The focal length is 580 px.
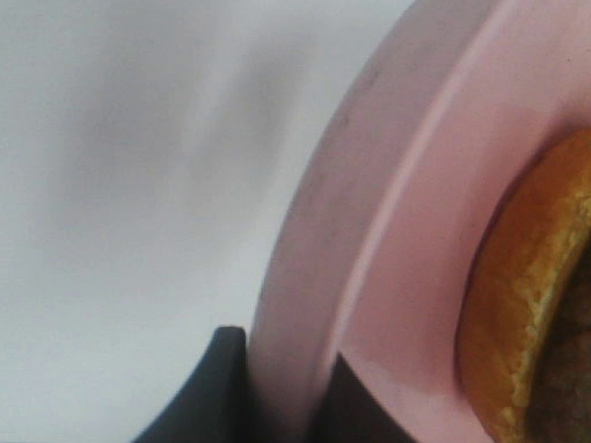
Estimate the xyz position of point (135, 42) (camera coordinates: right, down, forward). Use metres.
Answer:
(-0.058, -0.064, 0.206)

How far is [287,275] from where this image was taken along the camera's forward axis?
3.49 inches

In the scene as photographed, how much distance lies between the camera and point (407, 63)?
3.43 inches

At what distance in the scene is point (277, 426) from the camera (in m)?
0.085

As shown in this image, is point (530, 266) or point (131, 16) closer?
point (530, 266)

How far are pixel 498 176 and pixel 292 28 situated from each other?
123 mm

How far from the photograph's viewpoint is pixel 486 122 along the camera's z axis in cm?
14.2

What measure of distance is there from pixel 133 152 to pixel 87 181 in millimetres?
20

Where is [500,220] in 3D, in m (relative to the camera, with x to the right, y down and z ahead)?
(0.056, 0.000, 0.162)

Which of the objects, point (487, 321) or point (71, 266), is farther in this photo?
point (71, 266)

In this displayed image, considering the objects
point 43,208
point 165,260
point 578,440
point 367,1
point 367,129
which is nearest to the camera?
point 367,129

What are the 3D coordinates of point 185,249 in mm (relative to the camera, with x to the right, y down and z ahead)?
(-45, 12, 234)

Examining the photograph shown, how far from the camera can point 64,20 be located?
0.627 feet

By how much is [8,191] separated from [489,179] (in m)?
0.151

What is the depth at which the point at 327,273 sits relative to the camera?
8.1 centimetres

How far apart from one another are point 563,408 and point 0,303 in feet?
0.575

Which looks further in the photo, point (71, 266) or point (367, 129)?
point (71, 266)

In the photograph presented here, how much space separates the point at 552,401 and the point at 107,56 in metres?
0.173

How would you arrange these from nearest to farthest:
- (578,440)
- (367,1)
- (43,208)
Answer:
1. (578,440)
2. (43,208)
3. (367,1)

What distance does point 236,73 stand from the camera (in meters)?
0.232

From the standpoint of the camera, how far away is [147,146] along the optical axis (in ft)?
0.709

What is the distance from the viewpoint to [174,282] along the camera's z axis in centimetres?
23.4
